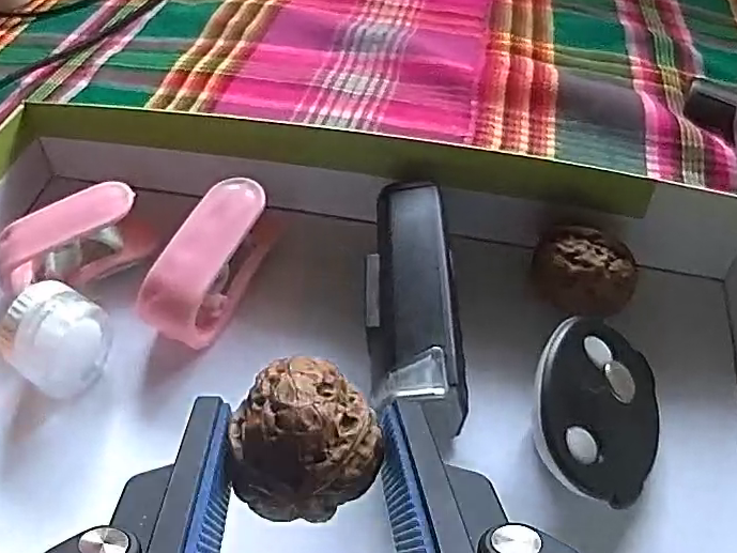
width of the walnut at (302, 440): 1.0 inches
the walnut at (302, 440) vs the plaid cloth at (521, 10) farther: the plaid cloth
